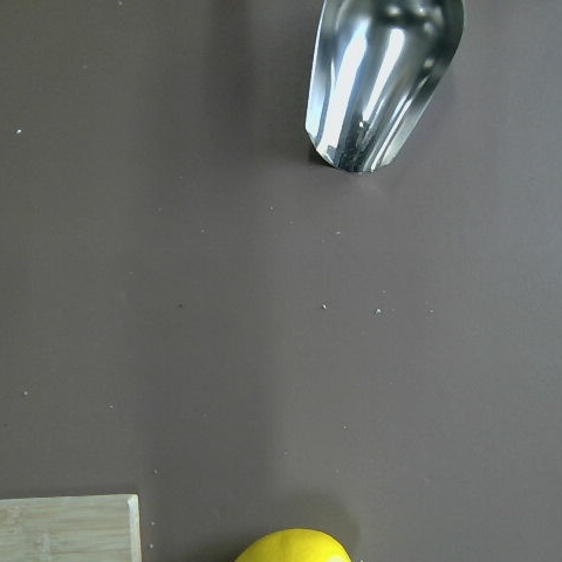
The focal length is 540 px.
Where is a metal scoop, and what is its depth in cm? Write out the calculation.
Pixel: (384, 52)
Opposite edges: (311, 73), (433, 89)
Size in pixels = √((433 - 311)² + (89 - 73)²) = 123 px
Actual size ≈ 8.6 cm
Depth = focal length × actual size / size in pixels = 540 × 8.6 / 123 = 37.8 cm
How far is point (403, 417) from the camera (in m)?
0.390
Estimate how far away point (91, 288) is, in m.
0.405
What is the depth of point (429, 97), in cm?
37.9
